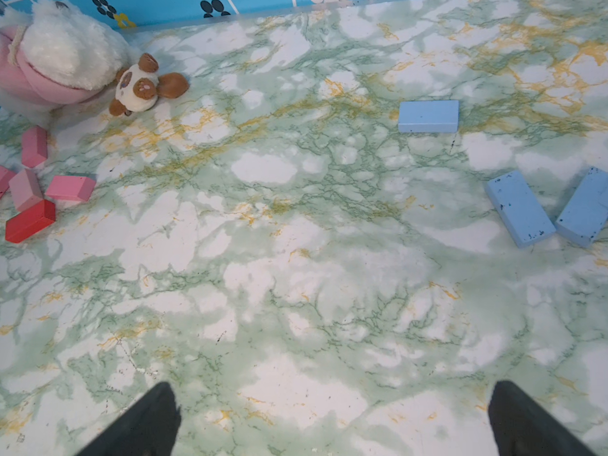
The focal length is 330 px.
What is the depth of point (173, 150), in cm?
42.8
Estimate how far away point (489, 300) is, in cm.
27.4
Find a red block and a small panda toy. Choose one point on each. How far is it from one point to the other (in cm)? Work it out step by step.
Red block: pixel (36, 217), depth ≈ 42.0 cm
Small panda toy: pixel (140, 85), depth ≈ 43.9 cm
Offset in the image plane ≈ 20.6 cm
Depth offset = 43.9 - 42.0 = 1.9 cm
Distance = sqrt(offset in the image plane^2 + depth offset^2) = sqrt(20.6^2 + 1.9^2) = 20.7 cm
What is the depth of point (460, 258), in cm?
29.2
